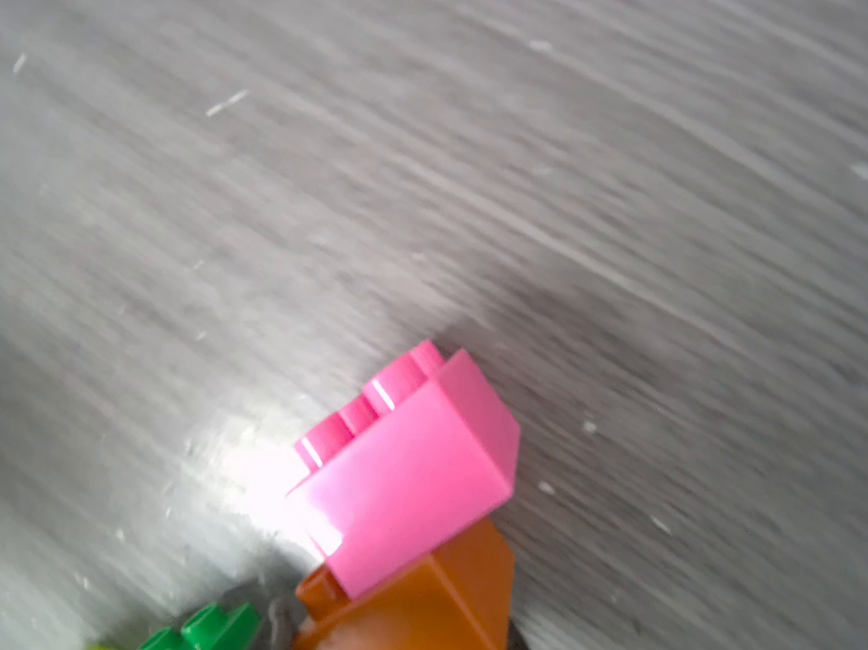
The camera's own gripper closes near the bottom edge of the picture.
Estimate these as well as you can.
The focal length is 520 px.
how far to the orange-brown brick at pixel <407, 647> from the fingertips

~18 millimetres.

